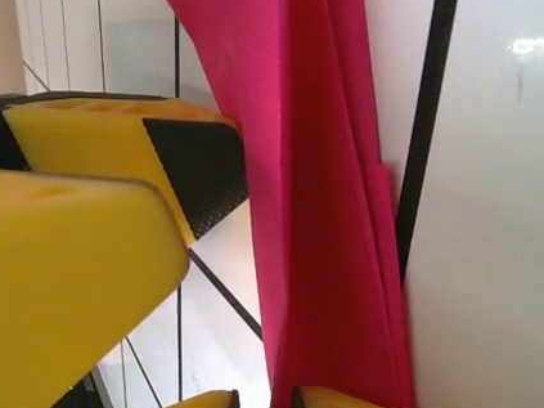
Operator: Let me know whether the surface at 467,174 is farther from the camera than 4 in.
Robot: no
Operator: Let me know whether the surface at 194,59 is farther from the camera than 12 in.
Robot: no
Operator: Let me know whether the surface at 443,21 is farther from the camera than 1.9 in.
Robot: yes
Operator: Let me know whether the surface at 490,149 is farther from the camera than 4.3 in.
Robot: no
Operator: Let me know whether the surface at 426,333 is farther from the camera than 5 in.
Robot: no
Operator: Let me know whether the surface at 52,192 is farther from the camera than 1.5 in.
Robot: yes
